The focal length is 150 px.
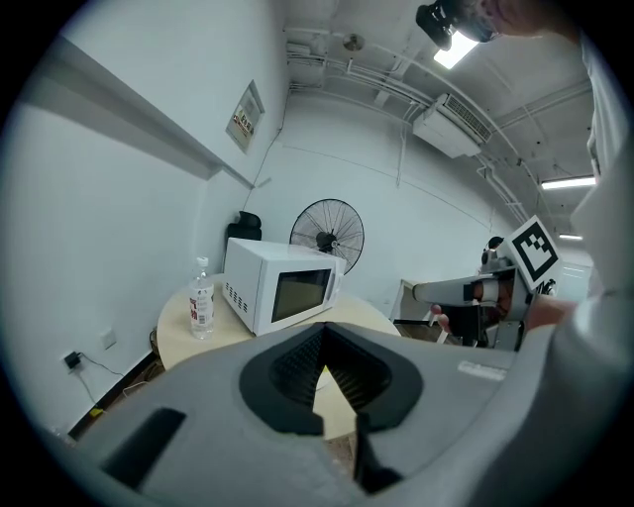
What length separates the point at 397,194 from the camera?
1.881 m

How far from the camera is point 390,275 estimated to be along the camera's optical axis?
2013mm

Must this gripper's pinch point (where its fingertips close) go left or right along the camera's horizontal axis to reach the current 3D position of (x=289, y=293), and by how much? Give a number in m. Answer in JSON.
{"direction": "left", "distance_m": 0.102}

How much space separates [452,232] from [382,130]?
1.987 m

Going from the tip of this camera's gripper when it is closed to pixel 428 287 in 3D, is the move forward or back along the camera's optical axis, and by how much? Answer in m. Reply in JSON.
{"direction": "forward", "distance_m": 0.051}

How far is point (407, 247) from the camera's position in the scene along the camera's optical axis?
1.984 metres

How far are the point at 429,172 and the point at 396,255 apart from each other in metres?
1.455

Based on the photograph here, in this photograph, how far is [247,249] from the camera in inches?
16.81

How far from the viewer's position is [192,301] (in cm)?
29.5

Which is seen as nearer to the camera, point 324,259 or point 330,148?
point 324,259

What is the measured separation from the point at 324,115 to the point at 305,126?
331 millimetres

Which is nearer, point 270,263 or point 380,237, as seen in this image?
point 270,263

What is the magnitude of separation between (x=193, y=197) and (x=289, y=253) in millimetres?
1024

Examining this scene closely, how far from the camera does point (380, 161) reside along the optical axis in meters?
1.809

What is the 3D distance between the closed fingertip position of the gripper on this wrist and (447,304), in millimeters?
143

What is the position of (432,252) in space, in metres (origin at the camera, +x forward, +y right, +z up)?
(2.040, 1.773, -0.015)

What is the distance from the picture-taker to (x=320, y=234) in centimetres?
138.1

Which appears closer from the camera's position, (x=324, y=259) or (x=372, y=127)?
(x=324, y=259)

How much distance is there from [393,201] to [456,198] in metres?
1.374

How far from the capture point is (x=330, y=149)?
173.1 centimetres

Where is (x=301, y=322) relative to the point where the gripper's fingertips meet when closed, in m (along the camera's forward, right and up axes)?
(0.436, -0.078, -0.223)

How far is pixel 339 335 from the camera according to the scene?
0.089 metres

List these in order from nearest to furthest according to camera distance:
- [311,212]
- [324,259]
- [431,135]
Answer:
[324,259], [311,212], [431,135]

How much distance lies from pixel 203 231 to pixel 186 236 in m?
0.144

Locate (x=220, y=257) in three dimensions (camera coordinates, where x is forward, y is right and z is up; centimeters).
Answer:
(133.7, -99.1, -6.9)

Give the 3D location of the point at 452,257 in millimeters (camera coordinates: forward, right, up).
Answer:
(2101, 2294, -119)

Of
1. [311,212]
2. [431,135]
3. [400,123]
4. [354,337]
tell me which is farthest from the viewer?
[400,123]
